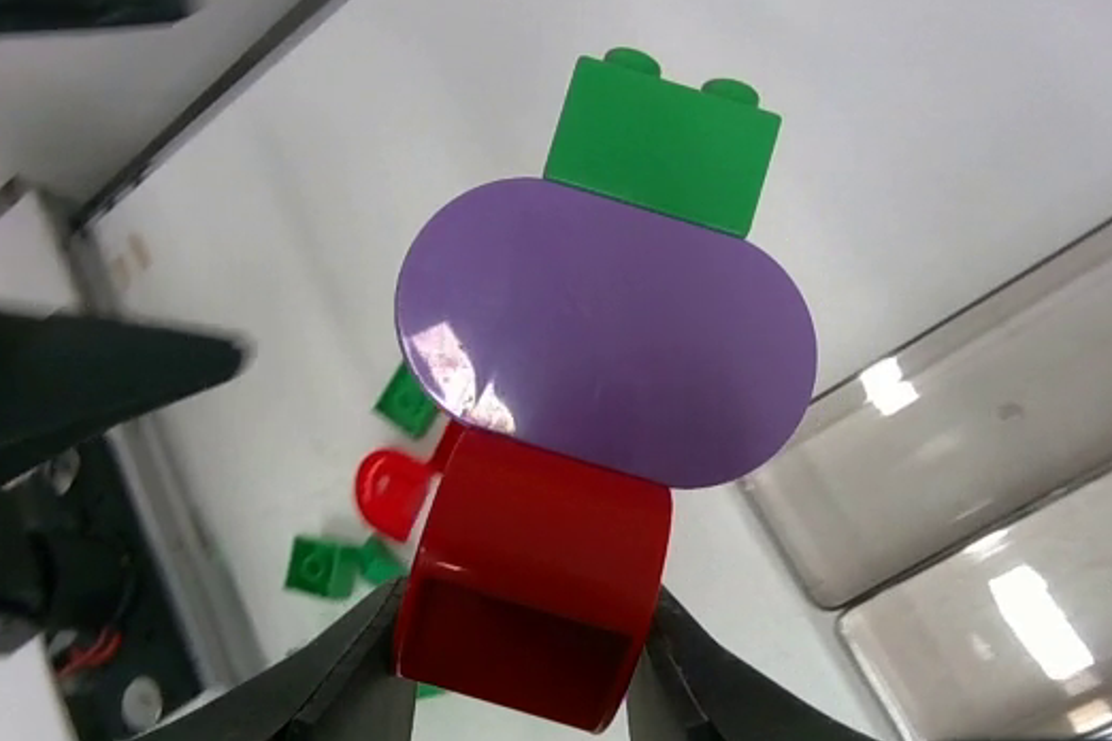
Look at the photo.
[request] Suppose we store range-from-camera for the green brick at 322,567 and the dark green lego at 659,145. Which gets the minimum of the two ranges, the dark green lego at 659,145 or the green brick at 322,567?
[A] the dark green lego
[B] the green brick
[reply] [A] the dark green lego
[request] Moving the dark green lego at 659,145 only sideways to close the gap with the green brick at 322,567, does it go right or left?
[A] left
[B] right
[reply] [A] left
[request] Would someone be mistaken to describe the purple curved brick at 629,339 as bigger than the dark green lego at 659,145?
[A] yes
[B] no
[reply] [B] no
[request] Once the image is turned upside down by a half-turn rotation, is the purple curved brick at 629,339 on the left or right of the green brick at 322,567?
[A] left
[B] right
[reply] [A] left
